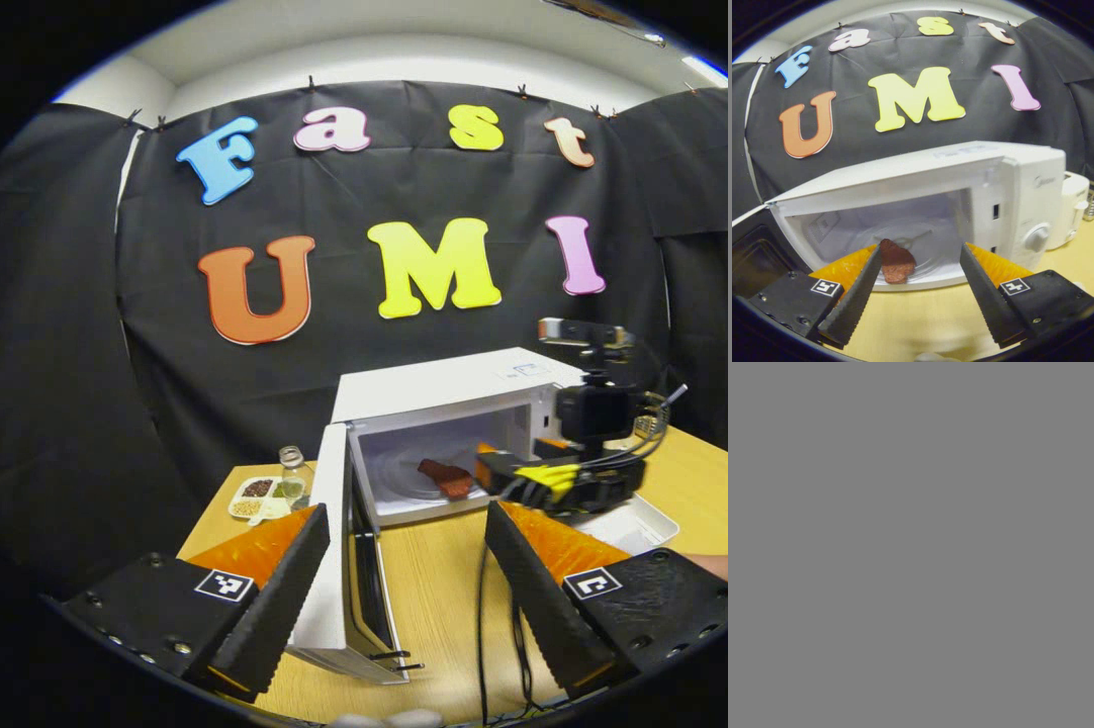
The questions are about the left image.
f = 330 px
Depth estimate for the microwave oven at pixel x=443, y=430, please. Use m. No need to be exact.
roughly 0.64 m
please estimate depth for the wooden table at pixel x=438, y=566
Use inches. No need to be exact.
roughly 14 in
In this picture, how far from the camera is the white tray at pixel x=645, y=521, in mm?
roughly 277 mm
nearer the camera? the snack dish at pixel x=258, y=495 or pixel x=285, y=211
the snack dish at pixel x=258, y=495
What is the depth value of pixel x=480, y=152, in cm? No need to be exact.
roughly 73 cm
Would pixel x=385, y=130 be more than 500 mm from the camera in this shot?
yes
